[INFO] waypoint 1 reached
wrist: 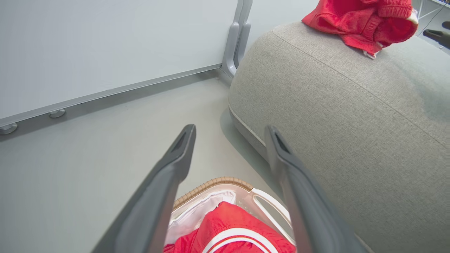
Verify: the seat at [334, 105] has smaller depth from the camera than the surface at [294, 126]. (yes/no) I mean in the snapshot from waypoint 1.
yes
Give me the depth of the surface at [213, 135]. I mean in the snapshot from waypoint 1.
21.2 inches
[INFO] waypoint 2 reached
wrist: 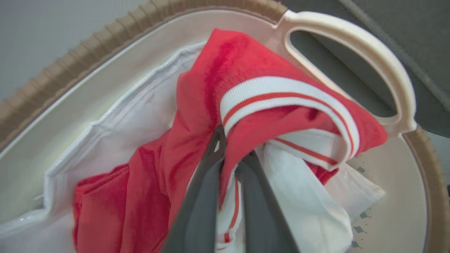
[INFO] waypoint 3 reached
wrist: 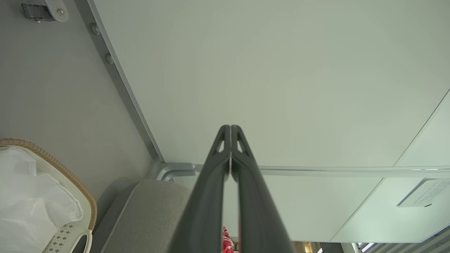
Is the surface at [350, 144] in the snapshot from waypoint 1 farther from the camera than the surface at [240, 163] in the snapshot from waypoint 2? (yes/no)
yes
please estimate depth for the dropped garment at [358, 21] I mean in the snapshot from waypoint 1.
11.4 inches
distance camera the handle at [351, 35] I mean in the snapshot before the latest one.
3.8 inches
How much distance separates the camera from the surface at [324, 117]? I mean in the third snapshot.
25.3 inches
